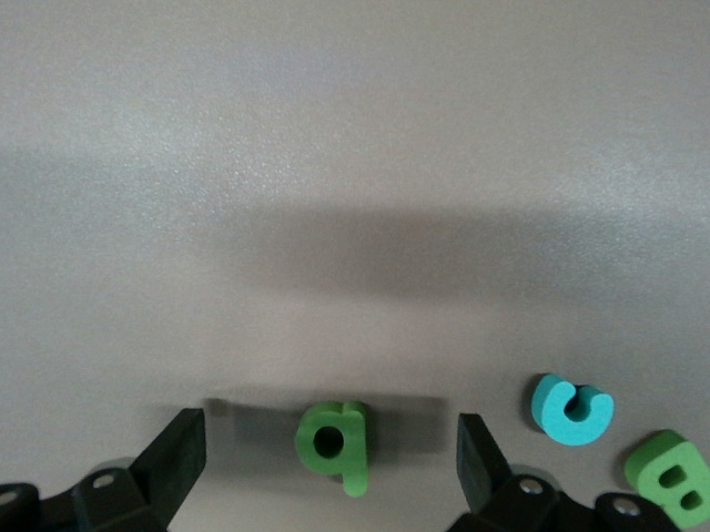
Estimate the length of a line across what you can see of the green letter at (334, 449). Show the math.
Physical span ≈ 2.3 cm
Edges: (298, 451), (365, 448)
Span in pixels = √((365 - 298)² + (451 - 448)²) = 67 px
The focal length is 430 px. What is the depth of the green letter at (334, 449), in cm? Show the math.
Depth = focal length × physical span / span in pixels = 430 × 2.3 / 67 = 14.8 cm
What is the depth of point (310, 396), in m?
0.152
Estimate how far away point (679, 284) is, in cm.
14.8
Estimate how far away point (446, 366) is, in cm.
15.1
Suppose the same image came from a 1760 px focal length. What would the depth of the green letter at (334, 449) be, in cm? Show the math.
Depth = focal length × physical span / span in pixels = 1760 × 2.3 / 67 = 60.4 cm
